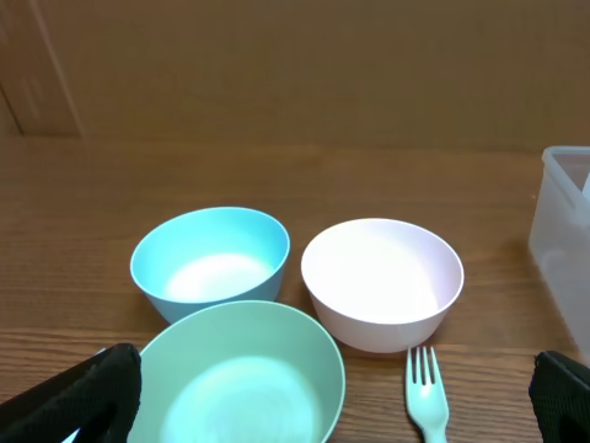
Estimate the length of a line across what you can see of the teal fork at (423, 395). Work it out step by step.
Physical span: about 2.5 cm
Opposite edges: (406, 397), (445, 393)
Span in pixels = sqrt((445 - 406)^2 + (397 - 393)^2) = 39 px
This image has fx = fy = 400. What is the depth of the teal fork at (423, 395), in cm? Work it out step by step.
Depth = focal length * physical span / span in pixels = 400 * 2.5 / 39 = 25.6 cm
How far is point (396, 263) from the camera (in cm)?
34.2
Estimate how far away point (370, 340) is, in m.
0.264
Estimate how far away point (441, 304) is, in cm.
30.1
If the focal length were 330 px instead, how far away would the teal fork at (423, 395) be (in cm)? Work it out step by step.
Depth = focal length * physical span / span in pixels = 330 * 2.5 / 39 = 21.2 cm
